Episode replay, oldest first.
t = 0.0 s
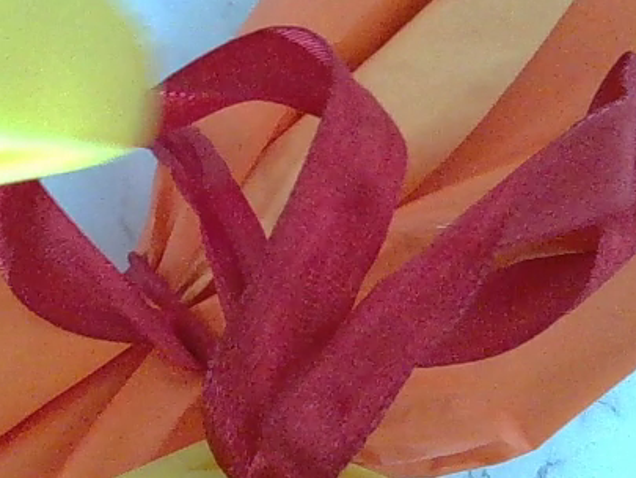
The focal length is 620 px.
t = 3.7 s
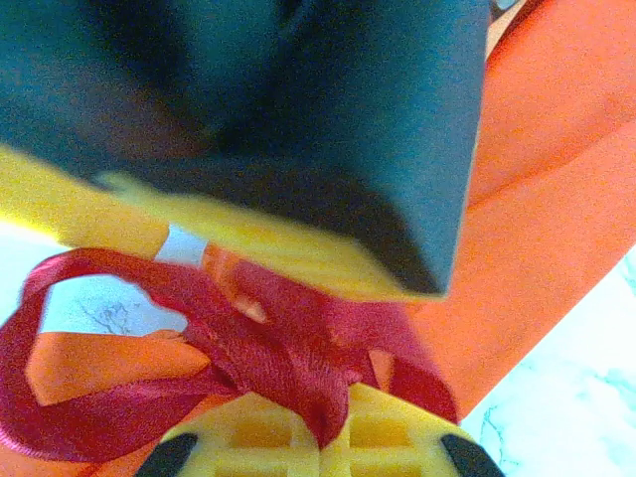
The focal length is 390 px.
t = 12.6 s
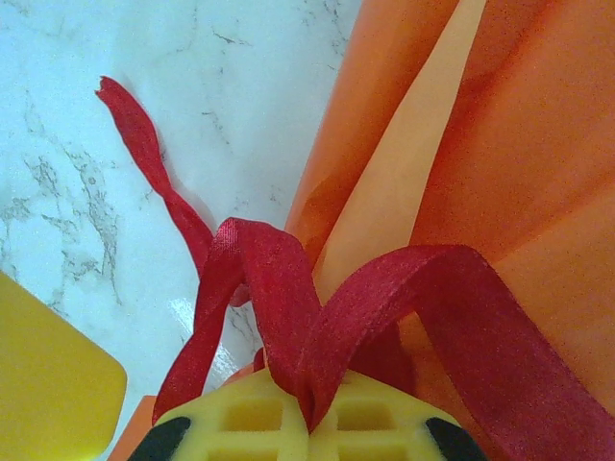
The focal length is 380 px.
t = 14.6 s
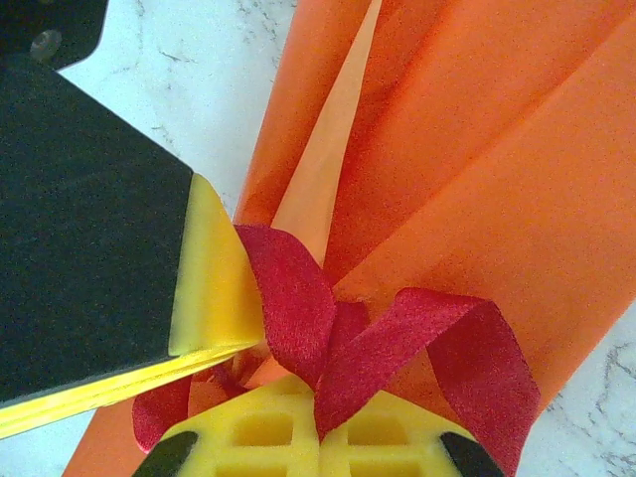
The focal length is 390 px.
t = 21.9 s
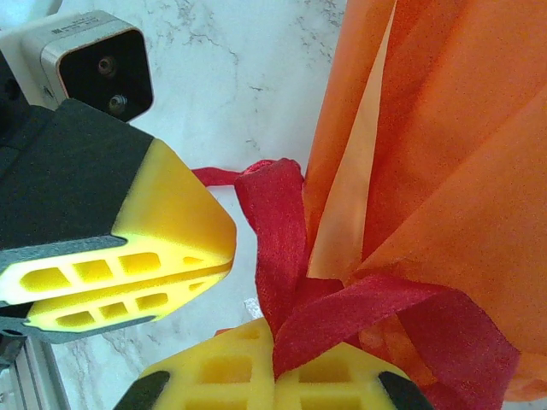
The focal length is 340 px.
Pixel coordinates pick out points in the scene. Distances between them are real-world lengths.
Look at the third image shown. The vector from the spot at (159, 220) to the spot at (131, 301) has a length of 0.044 m.
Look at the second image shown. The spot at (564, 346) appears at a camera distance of 0.209 m.
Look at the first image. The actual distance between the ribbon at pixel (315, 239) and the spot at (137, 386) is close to 0.052 m.
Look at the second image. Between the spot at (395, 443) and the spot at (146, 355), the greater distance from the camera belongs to the spot at (146, 355).
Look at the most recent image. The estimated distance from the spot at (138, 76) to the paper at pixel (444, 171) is 0.141 m.
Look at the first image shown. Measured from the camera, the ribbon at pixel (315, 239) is 0.073 m away.
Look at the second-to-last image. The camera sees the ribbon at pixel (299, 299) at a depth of 0.087 m.
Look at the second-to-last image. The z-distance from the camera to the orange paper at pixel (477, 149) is 0.140 m.
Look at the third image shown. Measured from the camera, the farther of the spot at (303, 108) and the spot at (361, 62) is the spot at (303, 108).
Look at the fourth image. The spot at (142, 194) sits 0.066 m from the camera.
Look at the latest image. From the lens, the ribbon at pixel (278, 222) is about 0.092 m away.
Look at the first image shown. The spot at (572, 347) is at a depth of 0.129 m.
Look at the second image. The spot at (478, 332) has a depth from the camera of 0.126 m.
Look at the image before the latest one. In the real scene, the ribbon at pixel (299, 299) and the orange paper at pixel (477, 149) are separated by 0.093 m, point to point.
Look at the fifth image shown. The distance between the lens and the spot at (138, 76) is 0.157 m.
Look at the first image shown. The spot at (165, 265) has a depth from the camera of 0.119 m.
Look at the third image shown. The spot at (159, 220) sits 0.194 m from the camera.
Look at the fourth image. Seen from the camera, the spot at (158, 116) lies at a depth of 0.205 m.
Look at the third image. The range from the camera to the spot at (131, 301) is 0.195 m.
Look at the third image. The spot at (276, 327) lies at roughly 0.077 m from the camera.
